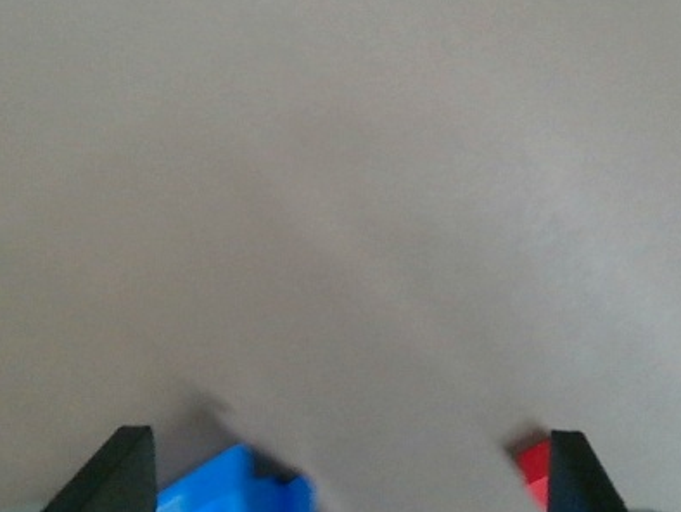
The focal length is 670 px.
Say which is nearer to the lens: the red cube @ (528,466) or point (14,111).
point (14,111)
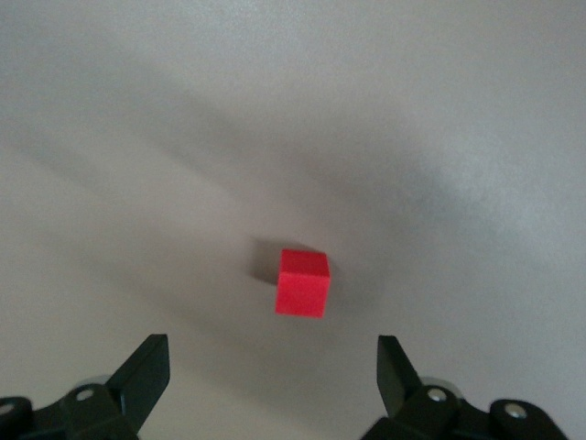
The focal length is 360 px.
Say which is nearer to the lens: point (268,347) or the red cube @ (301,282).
the red cube @ (301,282)
